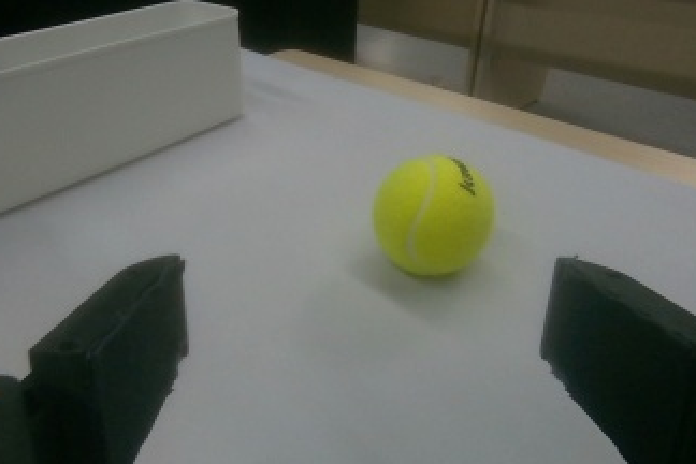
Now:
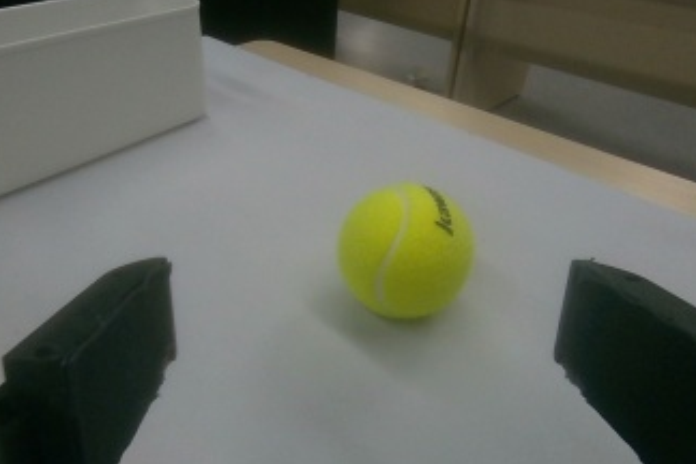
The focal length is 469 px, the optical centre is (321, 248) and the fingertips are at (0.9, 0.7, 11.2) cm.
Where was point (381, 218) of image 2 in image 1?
[411, 182]
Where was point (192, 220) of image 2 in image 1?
[235, 202]
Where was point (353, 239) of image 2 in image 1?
[387, 203]
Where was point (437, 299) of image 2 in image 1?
[462, 254]
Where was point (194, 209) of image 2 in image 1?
[236, 193]
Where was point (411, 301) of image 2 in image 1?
[439, 254]
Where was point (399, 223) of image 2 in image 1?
[427, 186]
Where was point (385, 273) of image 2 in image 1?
[416, 231]
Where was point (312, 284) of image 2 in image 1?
[345, 250]
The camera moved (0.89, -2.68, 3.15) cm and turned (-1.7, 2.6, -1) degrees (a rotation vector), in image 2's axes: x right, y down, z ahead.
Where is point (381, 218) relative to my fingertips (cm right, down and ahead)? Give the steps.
Match in image 1: (411, 182)
Lens distortion: small
With the camera's turn undone = (411, 182) rotated by (1.7, -2.6, 1) degrees = (391, 170)
Parallax in y = 170 - 218 = -48 px
Pixels from centre = 170 - 248 = -78 px
Depth = (focal length × move down - pixels from centre × move ahead) / parallax = (469 × (-2.68) - (-78) × 3.15) / (-48) = (-1256.92 - (-245.7)) / (-48) = -1011.22 / (-48) = 21.1 cm
Right of the camera = (x - centre x) × depth / focal length = (381 - 321) × 21.1 / 469 = 2.7 cm
Down from the camera = (y - centre y) × depth / focal length = (218 - 248) × 21.1 / 469 = -1.3 cm
From the fingertips = (right, down, depth) - fingertips = (2.7, -1.3, 21.1) - (0.9, 0.7, 11.2) = (1.8, -2.0, 9.9) cm
If I closed now, would that point be between the fingertips? no
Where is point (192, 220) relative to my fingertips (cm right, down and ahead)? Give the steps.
Match in image 1: (235, 202)
Lens distortion: small
With the camera's turn undone = (235, 202) rotated by (1.7, -2.6, 1) degrees = (213, 186)
Parallax in y = 186 - 220 = -34 px
Pixels from centre = 186 - 248 = -62 px
Depth = (focal length × move down - pixels from centre × move ahead) / parallax = (469 × (-2.68) - (-62) × 3.15) / (-34) = (-1256.92 - (-195.3)) / (-34) = -1061.62 / (-34) = 31.2 cm
Right of the camera = (x - centre x) × depth / focal length = (192 - 321) × 31.2 / 469 = -8.6 cm
Down from the camera = (y - centre y) × depth / focal length = (220 - 248) × 31.2 / 469 = -1.9 cm
From the fingertips = (right, down, depth) - fingertips = (-8.6, -1.9, 31.2) - (0.9, 0.7, 11.2) = (-9.5, -2.6, 20.0) cm
If I closed now, would that point be between the fingertips? no
